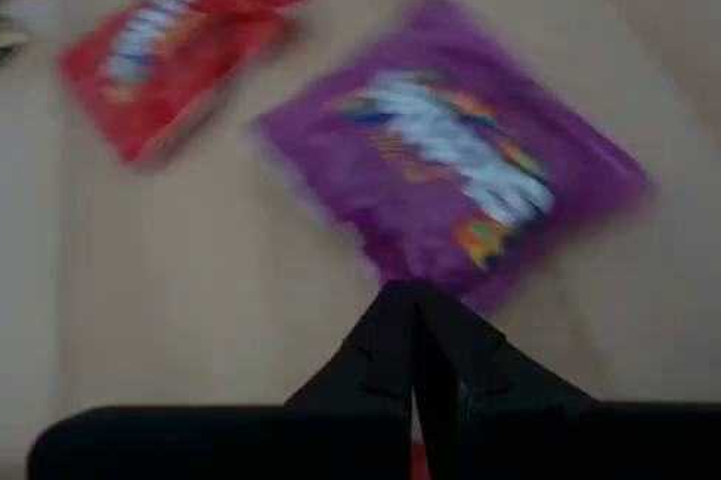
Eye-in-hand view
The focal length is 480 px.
The width across the topmost purple packet at (445, 157) works out to 0.062 m.
The topmost purple packet at (445, 157) appears at a camera distance of 0.122 m.
Along the camera's viewing axis, the red packet at (149, 67) is 0.157 m out.
